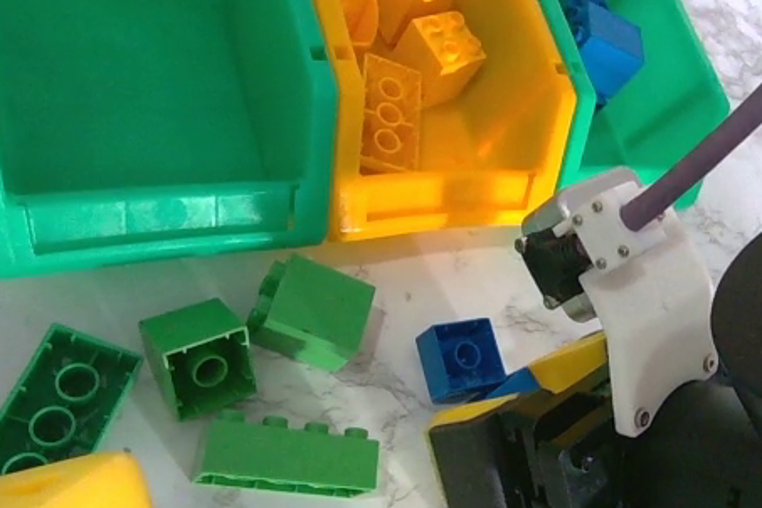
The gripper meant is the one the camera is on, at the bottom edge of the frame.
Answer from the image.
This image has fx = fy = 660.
How far do the fingertips need to slide left or right to match up with the yellow bin seen at (441,207) (inches)? Tell me briefly. -> From here, 0.7 inches left.
If we only count the gripper's forward direction, how far is the yellow bin seen at (441,207) from the fingertips (inches)? Tell me briefly. -> About 8.4 inches.
